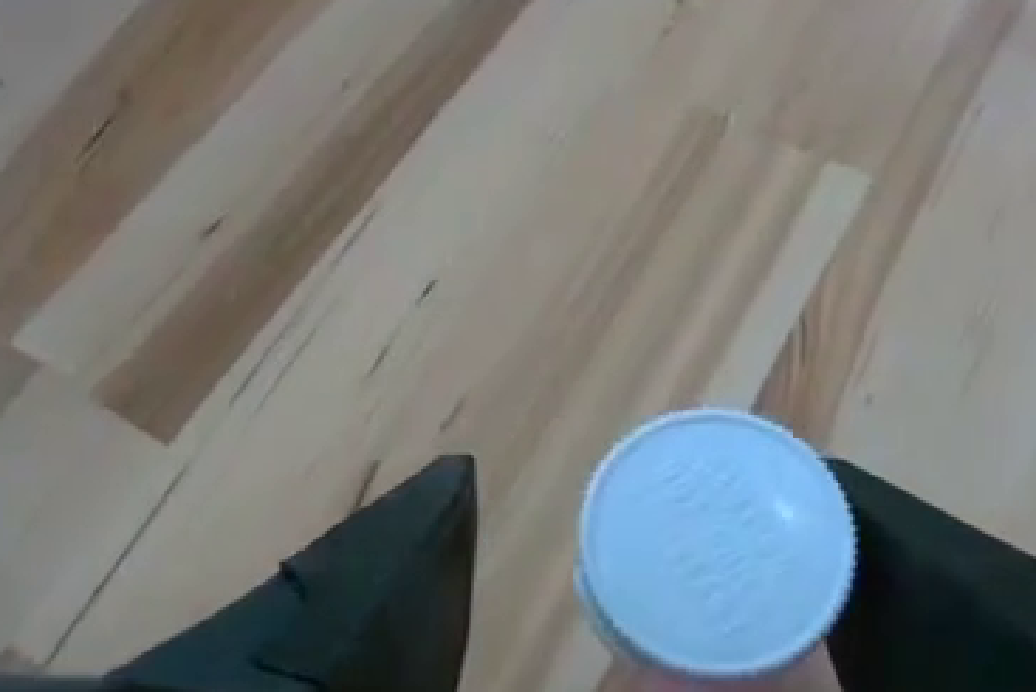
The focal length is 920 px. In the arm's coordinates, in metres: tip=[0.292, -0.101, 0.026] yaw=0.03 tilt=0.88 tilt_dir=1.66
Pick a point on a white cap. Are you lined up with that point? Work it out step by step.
White cap: at (715, 574)
Spot straight below the gripper: (657, 503)
Error right in the picture ≈ 0.005 m
Error up in the picture ≈ -0.014 m
Picture right, in the arm's axes = (cos(yaw), sin(yaw)) = (cos(0.03), sin(0.03)) = (1.000, 0.030)
Picture up, in the arm's axes = (-sin(yaw), cos(yaw)) = (-0.030, 1.000)
Move = error right × picture right + error up × picture up = 0.005 × (1.000, 0.030) + (-0.014) × (-0.030, 1.000) = (0.005, -0.014) m
Goal = tip + move = (0.292, -0.101) + (0.005, -0.014) = (0.297, -0.115) m
Length of the move = √(0.005² + (-0.014)²) = 0.015 m
Lined up (within 0.02 m)? 0.015 < 0.02, so yes
